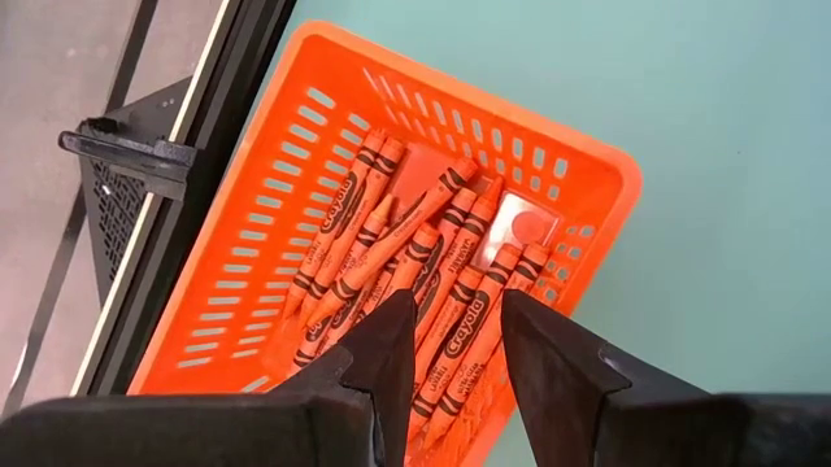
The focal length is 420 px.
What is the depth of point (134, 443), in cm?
3.6
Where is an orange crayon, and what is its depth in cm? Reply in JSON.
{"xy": [533, 261], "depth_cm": 14.6}
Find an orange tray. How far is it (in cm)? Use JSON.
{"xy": [347, 86], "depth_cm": 14.5}
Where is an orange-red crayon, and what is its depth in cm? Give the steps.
Pixel: (425, 206)
Edges: (312, 322), (471, 161)
Size in the image = √((471 - 312)² + (322 - 161)²) = 226 px
Actual size ≈ 9.0 cm
Distance = focal length · actual size / size in the image = 420 · 9.0 / 226 = 16.7 cm
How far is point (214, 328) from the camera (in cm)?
15.5
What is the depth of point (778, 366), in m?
0.13
